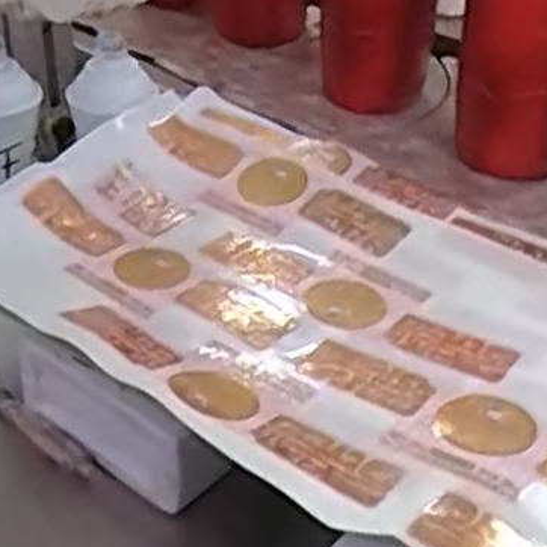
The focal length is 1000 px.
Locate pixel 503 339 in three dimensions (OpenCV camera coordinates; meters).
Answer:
(0.108, 0.031, 0.478)

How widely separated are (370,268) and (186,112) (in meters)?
0.172

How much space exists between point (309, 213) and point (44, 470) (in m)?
0.198

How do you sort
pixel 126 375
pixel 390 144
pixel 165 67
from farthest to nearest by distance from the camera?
1. pixel 165 67
2. pixel 390 144
3. pixel 126 375

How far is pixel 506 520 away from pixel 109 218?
0.283m

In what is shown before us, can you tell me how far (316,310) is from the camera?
49.5 cm

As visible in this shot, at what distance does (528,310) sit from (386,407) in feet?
0.336

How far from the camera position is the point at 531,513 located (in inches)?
15.03

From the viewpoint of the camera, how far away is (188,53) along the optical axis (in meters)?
0.799

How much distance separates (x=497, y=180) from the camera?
658 mm

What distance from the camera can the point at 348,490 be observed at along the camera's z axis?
388 millimetres

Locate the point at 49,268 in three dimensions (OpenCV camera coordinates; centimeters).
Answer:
(-11.4, -0.3, 50.8)

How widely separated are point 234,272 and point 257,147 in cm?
10.4

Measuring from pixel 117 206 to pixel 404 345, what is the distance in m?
0.193

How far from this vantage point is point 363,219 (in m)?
0.551

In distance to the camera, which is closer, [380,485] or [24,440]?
[380,485]

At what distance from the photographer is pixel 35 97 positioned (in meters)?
0.610

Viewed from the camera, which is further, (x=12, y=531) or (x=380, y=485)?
(x=12, y=531)

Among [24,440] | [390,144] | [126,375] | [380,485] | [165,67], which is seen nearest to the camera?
[380,485]

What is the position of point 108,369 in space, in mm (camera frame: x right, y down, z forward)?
(-73, 42, 443)

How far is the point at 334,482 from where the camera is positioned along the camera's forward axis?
391 mm

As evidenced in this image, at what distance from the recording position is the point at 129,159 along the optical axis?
590mm

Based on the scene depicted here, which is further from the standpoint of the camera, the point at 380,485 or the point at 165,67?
the point at 165,67
